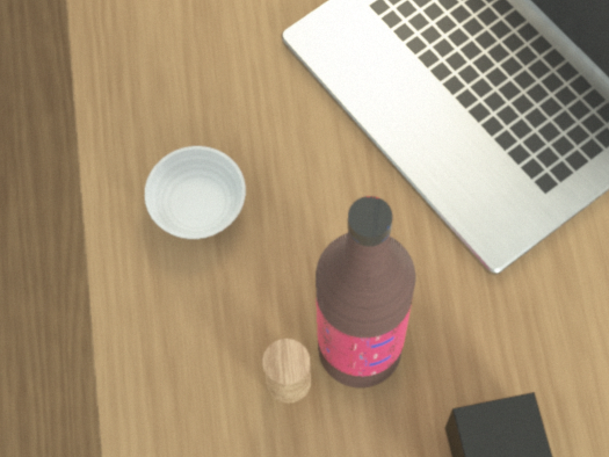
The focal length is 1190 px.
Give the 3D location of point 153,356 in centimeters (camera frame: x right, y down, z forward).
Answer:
(-13.7, 11.6, 107.2)

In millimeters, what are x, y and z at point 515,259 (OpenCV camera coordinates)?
(193, 28, 1091)

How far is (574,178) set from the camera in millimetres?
1118

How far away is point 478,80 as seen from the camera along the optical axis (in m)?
1.159

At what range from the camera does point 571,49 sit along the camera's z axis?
46.11 inches

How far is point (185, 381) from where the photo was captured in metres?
1.063

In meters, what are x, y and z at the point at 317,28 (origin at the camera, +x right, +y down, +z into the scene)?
(0.013, -0.199, 1.187)

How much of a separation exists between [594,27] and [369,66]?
0.215 meters

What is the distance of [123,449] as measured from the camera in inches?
40.94

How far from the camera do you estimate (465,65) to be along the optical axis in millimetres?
1167

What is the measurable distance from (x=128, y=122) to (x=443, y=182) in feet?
1.028

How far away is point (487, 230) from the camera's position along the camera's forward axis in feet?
3.608

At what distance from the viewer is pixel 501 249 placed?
3.582 feet

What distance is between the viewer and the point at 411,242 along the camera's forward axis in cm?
110.9
